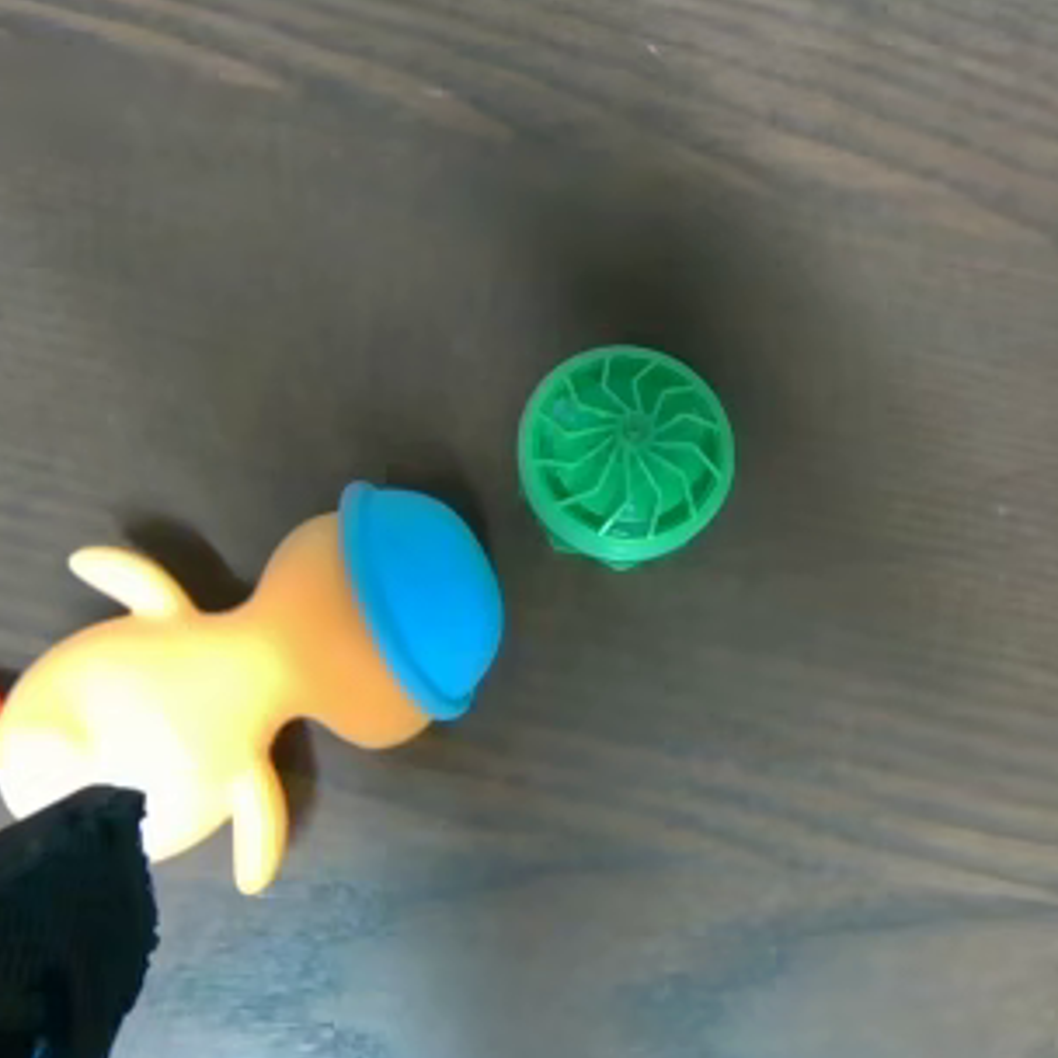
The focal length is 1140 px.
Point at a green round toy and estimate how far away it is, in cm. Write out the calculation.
Position in the image: (621, 429)
Edge pixels: (546, 379), (698, 531)
Size in pixels = √((698 - 546)² + (531 - 379)²) = 215 px
Real size ≈ 5.1 cm
Distance from the camera = focal length · real size / size in pixels = 1140 · 5.1 / 215 = 27.0 cm
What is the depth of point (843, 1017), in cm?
26.4
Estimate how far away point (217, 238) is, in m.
0.292
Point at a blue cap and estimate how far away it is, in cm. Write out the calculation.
Position in the image: (429, 593)
Edge pixels: (376, 487), (475, 687)
Size in pixels = √((475 - 376)² + (687 - 487)²) = 223 px
Real size ≈ 4.7 cm
Distance from the camera = focal length · real size / size in pixels = 1140 · 4.7 / 223 = 24.0 cm
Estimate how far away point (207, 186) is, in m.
0.295
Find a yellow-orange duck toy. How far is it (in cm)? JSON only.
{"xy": [151, 708], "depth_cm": 21.7}
